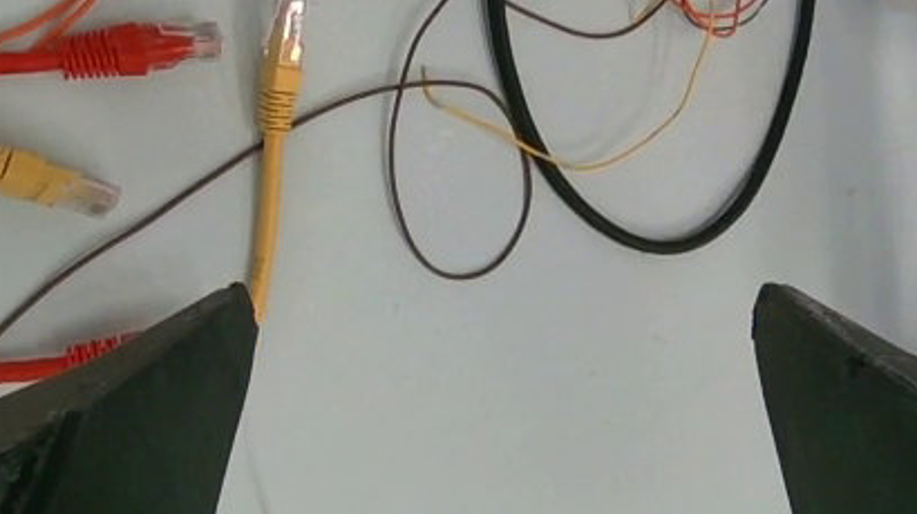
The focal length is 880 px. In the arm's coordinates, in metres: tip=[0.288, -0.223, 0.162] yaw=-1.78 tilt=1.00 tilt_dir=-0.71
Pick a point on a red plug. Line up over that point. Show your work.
Red plug: at (133, 50)
Where the gripper would land: (211, 241)
Offset right in the picture ≈ -0.024 m
Offset up in the picture ≈ 0.056 m
Picture right, in the arm's axes = (cos(yaw), sin(yaw)) = (cos(-1.78), sin(-1.78)) = (-0.208, -0.978)
Picture up, in the arm's axes = (-sin(yaw), cos(yaw)) = (0.978, -0.208)
Move = offset right × picture right + offset up × picture up = -0.024 × (-0.208, -0.978) + 0.056 × (0.978, -0.208) = (0.060, 0.012) m
Target = tip + move = (0.288, -0.223) + (0.060, 0.012) = (0.348, -0.211) m
Length of the move = √(0.060² + 0.012²) = 0.061 m
Lined up already (within 0.02 m)? 0.061 ≥ 0.02, so no
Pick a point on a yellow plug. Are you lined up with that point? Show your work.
Yellow plug: at (282, 68)
Where the gripper would land: (211, 241)
Offset right in the picture ≈ 0.018 m
Offset up in the picture ≈ 0.053 m
Picture right, in the arm's axes = (cos(yaw), sin(yaw)) = (cos(-1.78), sin(-1.78)) = (-0.208, -0.978)
Picture up, in the arm's axes = (-sin(yaw), cos(yaw)) = (0.978, -0.208)
Move = offset right × picture right + offset up × picture up = 0.018 × (-0.208, -0.978) + 0.053 × (0.978, -0.208) = (0.048, -0.029) m
Target = tip + move = (0.288, -0.223) + (0.048, -0.029) = (0.336, -0.252) m
Length of the move = √(0.048² + (-0.029)²) = 0.056 m
Lined up (within 0.02 m)? 0.056 ≥ 0.02, so no
